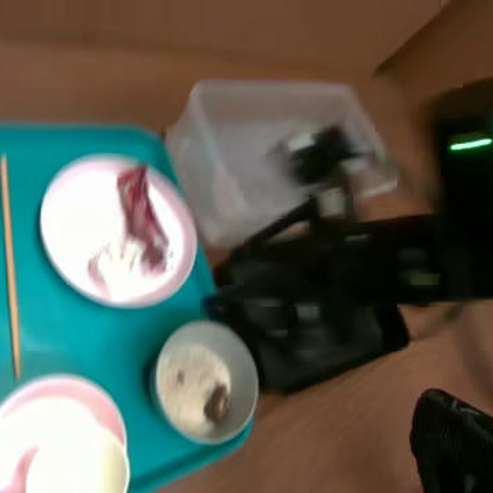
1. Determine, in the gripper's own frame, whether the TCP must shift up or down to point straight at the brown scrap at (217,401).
It's down.
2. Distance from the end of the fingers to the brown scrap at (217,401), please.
The gap is 0.412 metres.
